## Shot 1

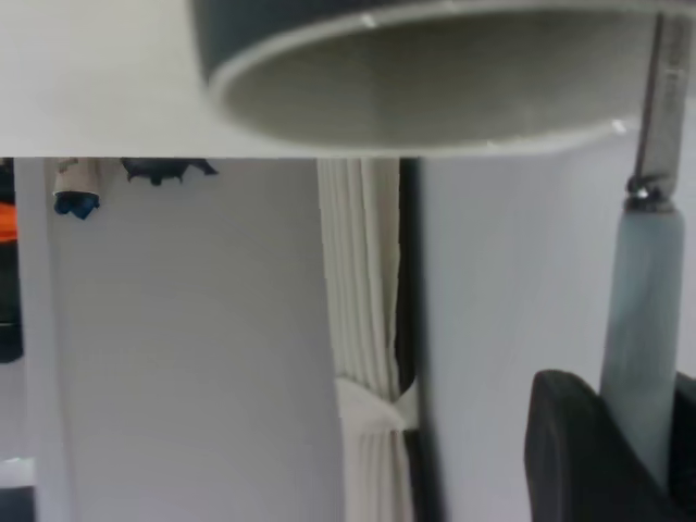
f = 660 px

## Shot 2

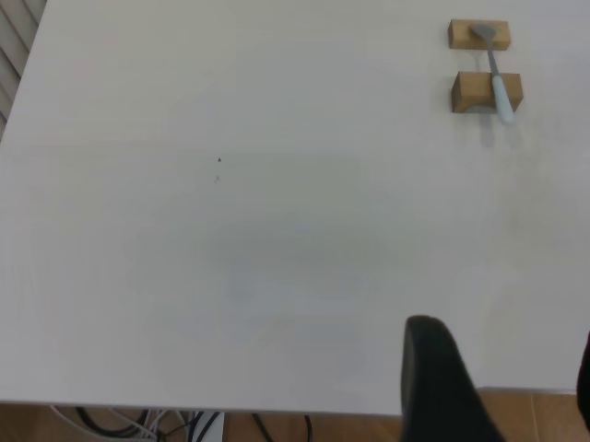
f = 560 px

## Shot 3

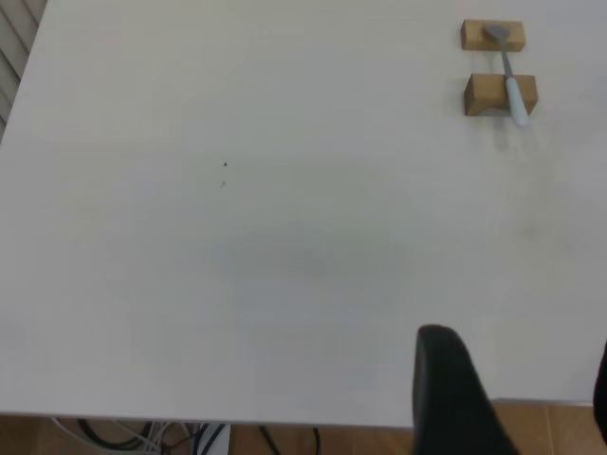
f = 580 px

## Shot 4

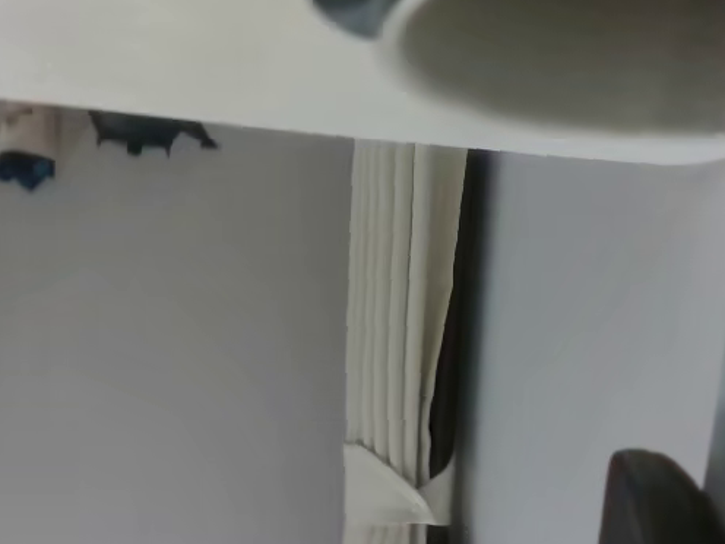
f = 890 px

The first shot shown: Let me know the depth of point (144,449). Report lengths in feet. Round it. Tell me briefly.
Estimated at 5 ft.
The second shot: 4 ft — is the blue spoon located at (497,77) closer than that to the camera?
yes
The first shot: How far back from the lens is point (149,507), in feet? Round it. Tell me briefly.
Its depth is about 5 ft.
